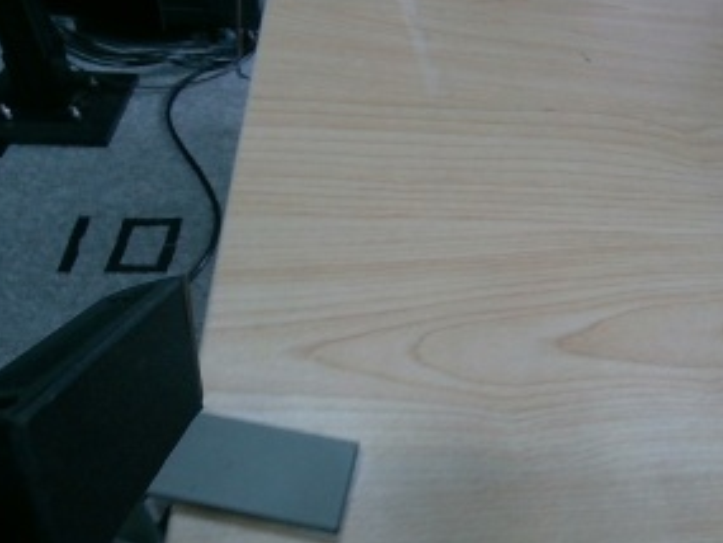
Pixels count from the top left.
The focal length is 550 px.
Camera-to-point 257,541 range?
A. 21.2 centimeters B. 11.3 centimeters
B
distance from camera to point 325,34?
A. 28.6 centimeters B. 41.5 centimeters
A
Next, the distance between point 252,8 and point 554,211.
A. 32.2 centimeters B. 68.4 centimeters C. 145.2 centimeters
C
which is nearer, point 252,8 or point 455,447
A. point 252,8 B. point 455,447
B
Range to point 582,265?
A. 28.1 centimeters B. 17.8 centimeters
B
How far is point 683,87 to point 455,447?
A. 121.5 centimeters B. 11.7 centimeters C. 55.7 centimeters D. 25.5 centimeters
D
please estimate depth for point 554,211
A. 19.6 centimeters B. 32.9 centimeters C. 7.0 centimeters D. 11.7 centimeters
A
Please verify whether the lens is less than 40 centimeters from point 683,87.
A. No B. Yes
B
